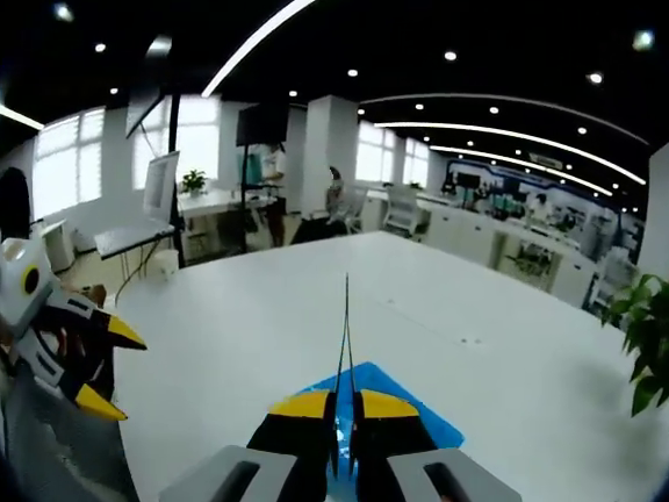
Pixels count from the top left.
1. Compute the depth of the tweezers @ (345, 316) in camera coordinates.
around 49cm
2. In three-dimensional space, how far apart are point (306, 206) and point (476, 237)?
around 312cm
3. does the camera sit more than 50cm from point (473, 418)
no
